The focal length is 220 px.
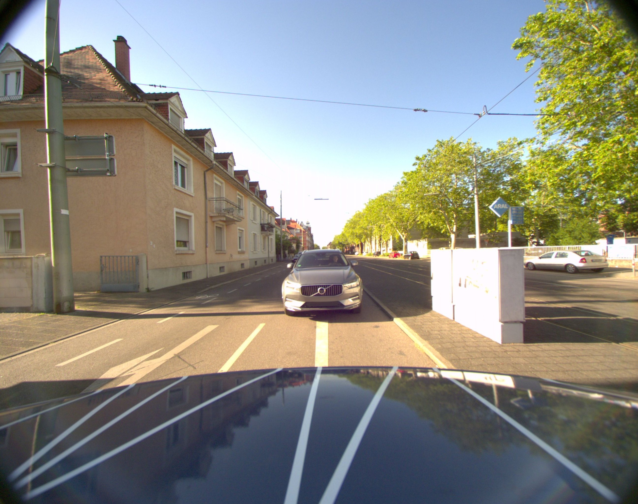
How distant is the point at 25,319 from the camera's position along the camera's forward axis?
224 inches

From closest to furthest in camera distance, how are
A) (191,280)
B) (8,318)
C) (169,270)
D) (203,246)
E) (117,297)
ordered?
1. (8,318)
2. (117,297)
3. (169,270)
4. (191,280)
5. (203,246)

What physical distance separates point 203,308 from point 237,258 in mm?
12454

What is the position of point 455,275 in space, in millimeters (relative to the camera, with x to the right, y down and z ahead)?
(2555, 394, 4239)

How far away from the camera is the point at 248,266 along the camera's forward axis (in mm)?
21696

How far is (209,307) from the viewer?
7424 millimetres

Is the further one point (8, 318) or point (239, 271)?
point (239, 271)

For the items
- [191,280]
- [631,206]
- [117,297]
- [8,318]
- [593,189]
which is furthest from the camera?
[631,206]

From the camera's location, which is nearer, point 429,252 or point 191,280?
point 191,280

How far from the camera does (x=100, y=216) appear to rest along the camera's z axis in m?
9.20

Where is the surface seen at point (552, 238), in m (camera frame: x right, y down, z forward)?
(25.67, -1.74, 24.73)

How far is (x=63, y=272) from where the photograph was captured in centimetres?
588

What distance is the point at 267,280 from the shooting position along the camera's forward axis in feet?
45.8

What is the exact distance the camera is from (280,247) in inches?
1507

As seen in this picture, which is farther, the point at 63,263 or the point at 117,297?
the point at 117,297

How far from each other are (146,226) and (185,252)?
3130mm

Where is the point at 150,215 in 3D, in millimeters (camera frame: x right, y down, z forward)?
(-7234, -1666, 9566)

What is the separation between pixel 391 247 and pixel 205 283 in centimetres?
6298

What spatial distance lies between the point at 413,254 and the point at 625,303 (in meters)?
34.6

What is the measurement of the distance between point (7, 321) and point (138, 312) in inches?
101

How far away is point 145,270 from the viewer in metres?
9.29

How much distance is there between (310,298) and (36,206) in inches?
495

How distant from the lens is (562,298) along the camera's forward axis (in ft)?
22.2
